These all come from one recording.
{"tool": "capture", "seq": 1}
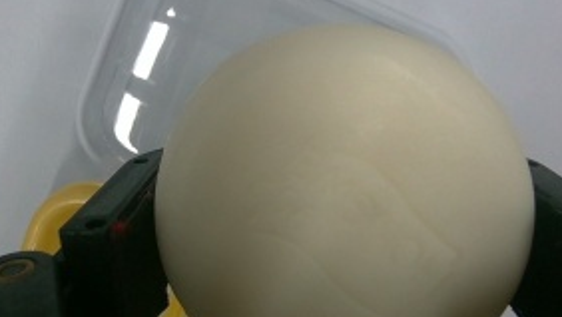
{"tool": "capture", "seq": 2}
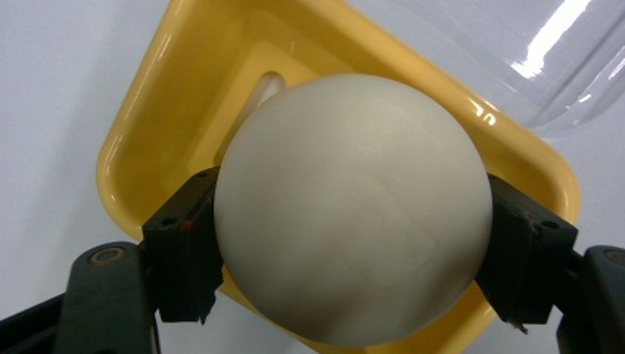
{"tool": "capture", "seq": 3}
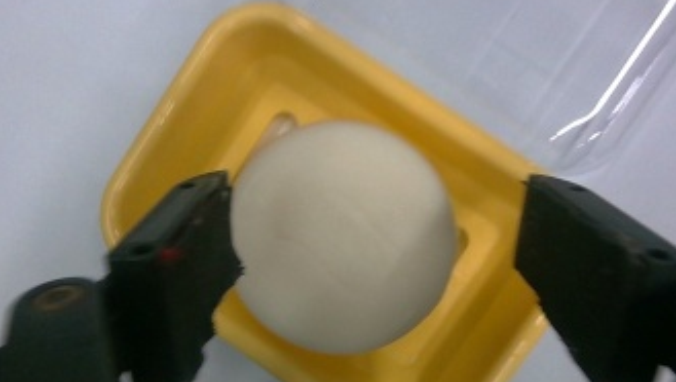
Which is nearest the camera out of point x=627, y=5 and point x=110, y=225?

Point x=110, y=225.

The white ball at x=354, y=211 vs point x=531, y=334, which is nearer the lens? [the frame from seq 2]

The white ball at x=354, y=211.

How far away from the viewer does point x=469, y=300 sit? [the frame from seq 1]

7.1 centimeters.

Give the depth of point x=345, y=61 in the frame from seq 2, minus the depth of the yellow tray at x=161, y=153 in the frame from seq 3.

-3.4 centimeters.

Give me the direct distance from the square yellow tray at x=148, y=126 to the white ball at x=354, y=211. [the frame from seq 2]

7.5 centimeters.

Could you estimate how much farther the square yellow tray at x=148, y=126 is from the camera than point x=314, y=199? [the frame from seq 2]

3.5 centimeters.

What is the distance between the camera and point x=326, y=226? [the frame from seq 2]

6.8 centimeters.

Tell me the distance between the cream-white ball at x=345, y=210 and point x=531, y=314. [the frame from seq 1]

4.3 centimeters.

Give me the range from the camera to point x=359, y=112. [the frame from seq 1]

6.6 centimeters.

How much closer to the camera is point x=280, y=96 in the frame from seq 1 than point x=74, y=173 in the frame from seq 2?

7.6 centimeters.

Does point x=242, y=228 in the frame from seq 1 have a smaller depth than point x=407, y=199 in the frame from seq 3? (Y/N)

Y.

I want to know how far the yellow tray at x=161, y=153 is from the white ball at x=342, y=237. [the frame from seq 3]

6.5 centimeters.

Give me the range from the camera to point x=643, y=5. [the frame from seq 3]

15.8 centimeters.

